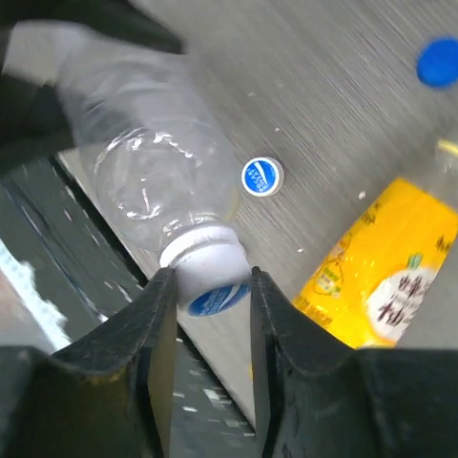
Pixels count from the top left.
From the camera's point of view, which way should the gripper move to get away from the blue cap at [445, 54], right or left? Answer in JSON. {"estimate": "left"}
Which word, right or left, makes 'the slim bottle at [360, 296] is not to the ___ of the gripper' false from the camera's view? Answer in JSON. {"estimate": "right"}
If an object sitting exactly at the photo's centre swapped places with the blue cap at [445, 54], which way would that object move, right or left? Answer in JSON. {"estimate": "right"}
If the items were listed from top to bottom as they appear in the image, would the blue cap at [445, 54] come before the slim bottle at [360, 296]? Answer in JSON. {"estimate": "yes"}
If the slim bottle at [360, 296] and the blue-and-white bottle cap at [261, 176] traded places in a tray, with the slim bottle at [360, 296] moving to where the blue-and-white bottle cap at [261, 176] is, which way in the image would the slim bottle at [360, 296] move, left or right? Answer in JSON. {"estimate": "left"}
